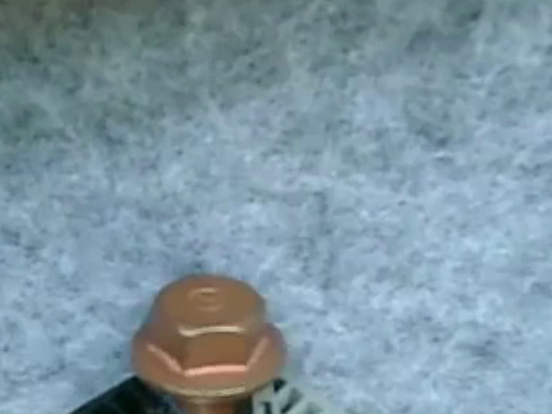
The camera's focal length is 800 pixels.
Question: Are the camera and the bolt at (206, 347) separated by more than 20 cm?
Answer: no

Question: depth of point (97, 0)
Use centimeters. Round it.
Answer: 10 cm

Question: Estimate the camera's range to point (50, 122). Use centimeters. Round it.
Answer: 10 cm

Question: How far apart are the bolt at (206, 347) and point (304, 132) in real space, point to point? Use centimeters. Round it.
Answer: 3 cm

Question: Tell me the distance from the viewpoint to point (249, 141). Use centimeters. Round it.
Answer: 10 cm

